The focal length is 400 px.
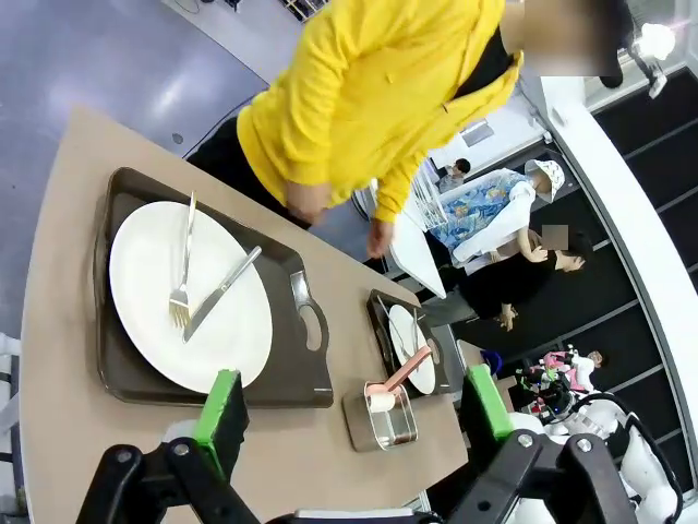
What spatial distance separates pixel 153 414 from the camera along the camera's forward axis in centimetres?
35.8

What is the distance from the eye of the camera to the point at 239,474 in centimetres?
41.3

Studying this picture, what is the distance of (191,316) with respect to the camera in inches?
17.84

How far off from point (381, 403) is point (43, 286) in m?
0.581

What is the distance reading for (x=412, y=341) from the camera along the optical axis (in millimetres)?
1087

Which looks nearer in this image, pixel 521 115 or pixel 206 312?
pixel 206 312

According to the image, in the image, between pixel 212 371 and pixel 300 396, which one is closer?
pixel 212 371

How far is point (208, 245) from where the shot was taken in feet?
1.708

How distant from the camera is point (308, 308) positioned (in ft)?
2.347

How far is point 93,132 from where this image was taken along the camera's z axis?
0.430m

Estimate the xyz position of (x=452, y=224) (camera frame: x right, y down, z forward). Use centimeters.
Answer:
(60.8, -25.6, 226.5)

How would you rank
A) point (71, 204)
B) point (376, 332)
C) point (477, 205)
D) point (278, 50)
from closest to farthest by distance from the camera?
1. point (71, 204)
2. point (376, 332)
3. point (477, 205)
4. point (278, 50)

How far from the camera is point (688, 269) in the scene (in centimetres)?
288.6

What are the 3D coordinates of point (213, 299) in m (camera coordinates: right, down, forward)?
(-0.175, 0.041, 0.490)

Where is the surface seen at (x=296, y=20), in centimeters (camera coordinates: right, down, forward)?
(-67.4, -318.3, 438.1)

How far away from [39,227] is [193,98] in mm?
2210

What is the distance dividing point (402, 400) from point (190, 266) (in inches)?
20.17

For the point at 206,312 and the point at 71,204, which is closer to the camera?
the point at 71,204

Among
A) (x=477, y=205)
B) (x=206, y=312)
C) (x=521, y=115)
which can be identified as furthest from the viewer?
(x=521, y=115)

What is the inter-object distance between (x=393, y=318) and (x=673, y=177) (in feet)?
13.277

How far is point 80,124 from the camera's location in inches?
16.20

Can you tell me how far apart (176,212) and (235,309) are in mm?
153

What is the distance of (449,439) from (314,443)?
0.632 meters
